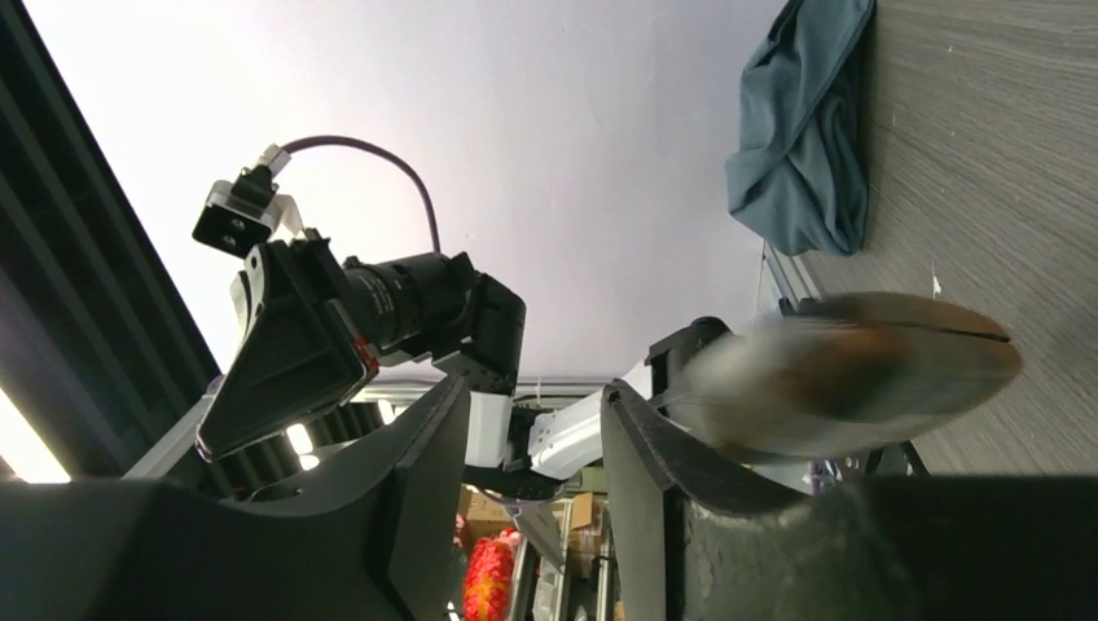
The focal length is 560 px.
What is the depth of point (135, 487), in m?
0.03
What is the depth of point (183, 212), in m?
0.84
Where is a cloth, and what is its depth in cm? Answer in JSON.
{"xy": [798, 190], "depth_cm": 41.9}
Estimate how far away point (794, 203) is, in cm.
42.7
